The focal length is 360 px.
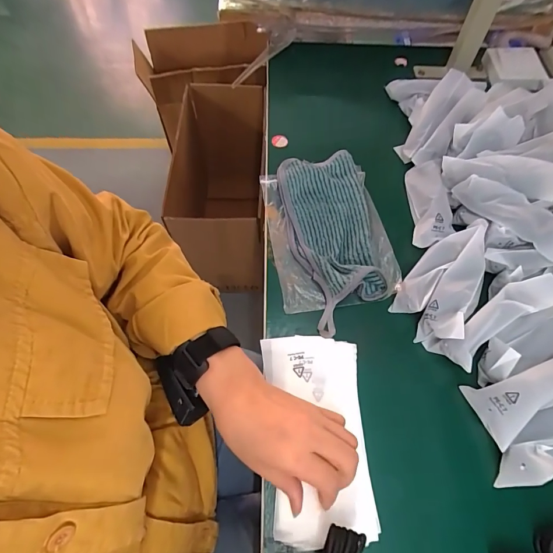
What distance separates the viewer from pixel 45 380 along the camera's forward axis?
18.6 cm

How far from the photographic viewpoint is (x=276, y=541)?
12.09 inches

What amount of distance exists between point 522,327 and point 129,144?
1662mm

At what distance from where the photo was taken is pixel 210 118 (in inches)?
49.85

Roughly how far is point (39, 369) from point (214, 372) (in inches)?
5.83

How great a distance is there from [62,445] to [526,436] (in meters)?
0.38

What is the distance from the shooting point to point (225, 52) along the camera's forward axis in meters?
1.26

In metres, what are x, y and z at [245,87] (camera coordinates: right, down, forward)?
(-0.094, -0.594, 1.130)

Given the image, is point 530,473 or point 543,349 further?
point 543,349

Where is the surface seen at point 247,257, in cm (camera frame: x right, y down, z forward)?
(-8.5, -5.5, 107.7)

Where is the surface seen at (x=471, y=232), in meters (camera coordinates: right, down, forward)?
(0.233, -0.052, 0.416)

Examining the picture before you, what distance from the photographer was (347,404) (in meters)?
0.36

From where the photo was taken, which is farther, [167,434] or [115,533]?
[167,434]

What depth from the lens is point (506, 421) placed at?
327 millimetres

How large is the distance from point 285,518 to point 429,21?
73.3 centimetres

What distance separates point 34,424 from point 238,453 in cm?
16.3

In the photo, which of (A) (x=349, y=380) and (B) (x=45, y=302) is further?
(A) (x=349, y=380)

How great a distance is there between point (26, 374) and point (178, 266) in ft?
0.61

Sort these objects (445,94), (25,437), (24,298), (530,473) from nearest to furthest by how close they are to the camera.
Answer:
(25,437), (24,298), (530,473), (445,94)

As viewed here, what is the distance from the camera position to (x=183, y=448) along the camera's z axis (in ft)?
1.19

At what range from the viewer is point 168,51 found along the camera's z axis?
4.449 ft

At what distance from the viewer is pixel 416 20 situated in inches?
23.02

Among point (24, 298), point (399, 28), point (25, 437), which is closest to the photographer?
point (25, 437)
